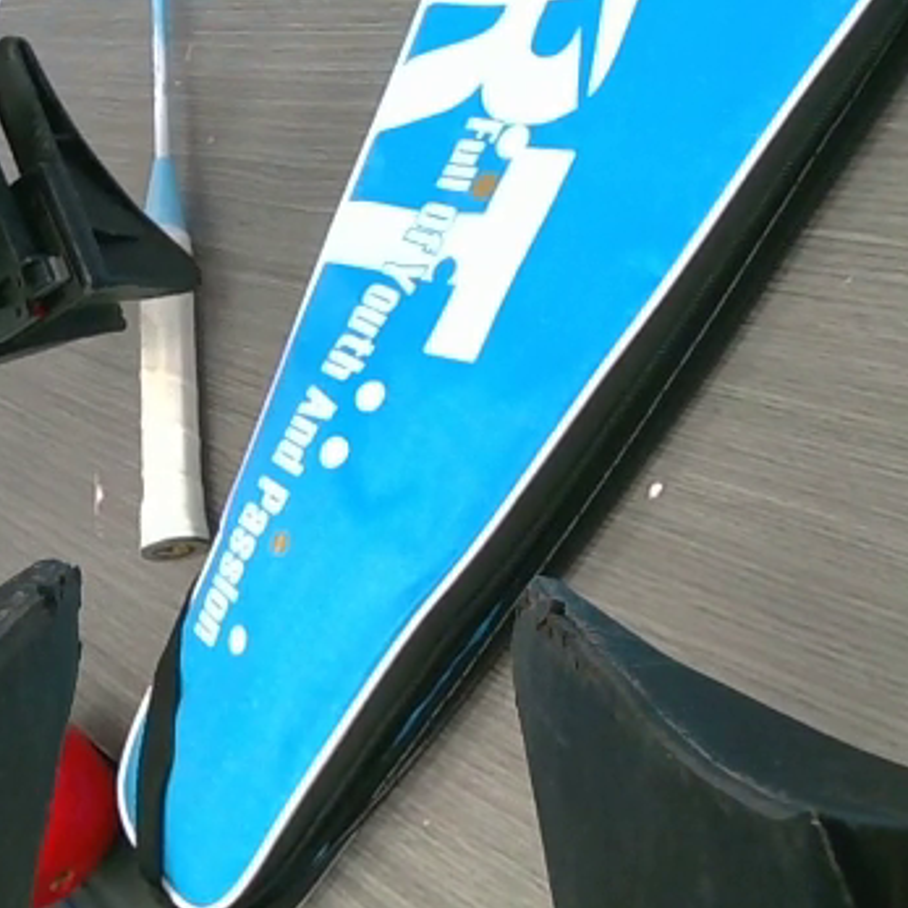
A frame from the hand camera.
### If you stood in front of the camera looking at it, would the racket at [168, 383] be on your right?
Yes

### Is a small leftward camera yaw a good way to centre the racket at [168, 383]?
Yes

